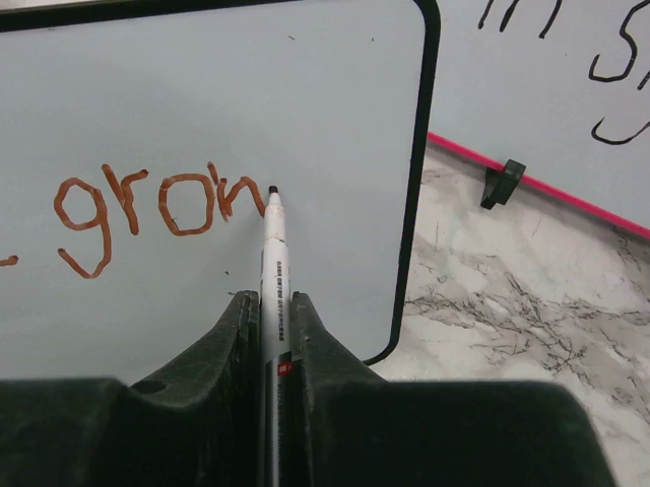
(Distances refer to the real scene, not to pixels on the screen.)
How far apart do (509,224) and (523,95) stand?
0.312ft

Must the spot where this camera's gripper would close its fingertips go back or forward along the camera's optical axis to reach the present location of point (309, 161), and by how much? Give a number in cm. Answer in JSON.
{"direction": "forward", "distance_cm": 2.6}

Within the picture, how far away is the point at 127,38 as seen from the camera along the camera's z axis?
0.437ft

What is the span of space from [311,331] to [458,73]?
0.881 feet

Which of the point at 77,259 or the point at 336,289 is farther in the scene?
the point at 336,289

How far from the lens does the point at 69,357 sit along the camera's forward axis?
0.211 meters

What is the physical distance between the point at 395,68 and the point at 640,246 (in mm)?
309

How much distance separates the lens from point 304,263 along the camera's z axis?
0.208m

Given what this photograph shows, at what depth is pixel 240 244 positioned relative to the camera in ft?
0.632

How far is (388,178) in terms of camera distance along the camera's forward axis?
18.6cm

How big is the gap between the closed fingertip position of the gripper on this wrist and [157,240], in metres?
0.068

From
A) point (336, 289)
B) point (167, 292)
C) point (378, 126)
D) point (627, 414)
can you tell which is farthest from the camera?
point (627, 414)

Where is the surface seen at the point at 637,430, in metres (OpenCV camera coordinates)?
(0.218, 0.131, 0.319)

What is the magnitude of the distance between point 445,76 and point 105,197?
248 mm

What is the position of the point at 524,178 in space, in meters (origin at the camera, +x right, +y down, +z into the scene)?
(0.144, -0.048, 0.330)

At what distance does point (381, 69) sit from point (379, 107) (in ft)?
0.045

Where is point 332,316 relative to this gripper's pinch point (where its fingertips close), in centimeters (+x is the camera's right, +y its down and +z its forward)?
(2.0, 1.9, 8.7)

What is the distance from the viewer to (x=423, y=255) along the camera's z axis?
0.330m

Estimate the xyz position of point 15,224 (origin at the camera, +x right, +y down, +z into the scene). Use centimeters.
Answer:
(-12.0, -0.7, 16.1)

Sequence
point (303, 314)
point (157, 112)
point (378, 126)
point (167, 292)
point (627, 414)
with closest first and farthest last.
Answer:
point (303, 314)
point (157, 112)
point (378, 126)
point (167, 292)
point (627, 414)

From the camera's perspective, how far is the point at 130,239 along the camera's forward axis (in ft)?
0.585

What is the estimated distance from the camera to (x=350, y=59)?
0.153 m

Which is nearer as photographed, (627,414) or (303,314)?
(303,314)

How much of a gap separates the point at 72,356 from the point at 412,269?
0.225 m

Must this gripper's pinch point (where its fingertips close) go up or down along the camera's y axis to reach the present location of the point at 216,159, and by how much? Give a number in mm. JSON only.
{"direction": "up", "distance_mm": 52}

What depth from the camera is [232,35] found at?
0.140 metres

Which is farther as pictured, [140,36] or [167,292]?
[167,292]
